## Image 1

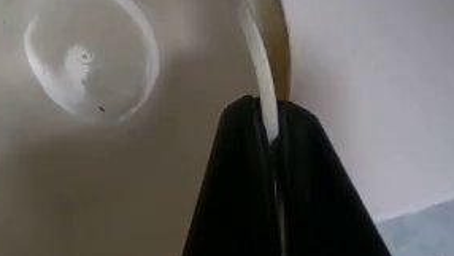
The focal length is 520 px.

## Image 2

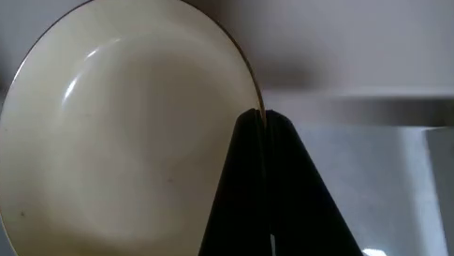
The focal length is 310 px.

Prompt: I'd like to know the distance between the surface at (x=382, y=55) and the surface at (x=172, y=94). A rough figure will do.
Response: Straight line: 5 inches.

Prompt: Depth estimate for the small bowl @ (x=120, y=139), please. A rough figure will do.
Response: Somewhere near 7 inches.

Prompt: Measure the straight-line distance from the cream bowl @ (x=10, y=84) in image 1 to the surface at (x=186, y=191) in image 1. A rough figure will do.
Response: Straight line: 3 inches.

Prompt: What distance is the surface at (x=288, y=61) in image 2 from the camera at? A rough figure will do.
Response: Looks like 7 inches.

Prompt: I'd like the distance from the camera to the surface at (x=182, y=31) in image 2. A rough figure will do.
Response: Maybe 6 inches.

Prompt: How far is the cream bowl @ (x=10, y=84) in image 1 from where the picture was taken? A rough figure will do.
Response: About 7 inches.

